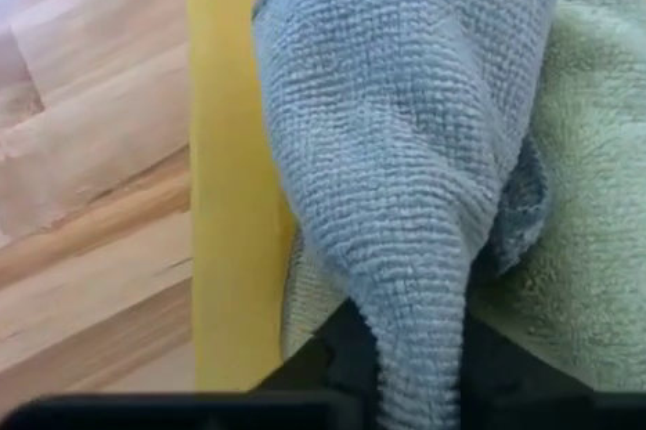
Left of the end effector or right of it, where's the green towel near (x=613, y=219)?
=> right
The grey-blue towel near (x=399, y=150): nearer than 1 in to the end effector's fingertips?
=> No.
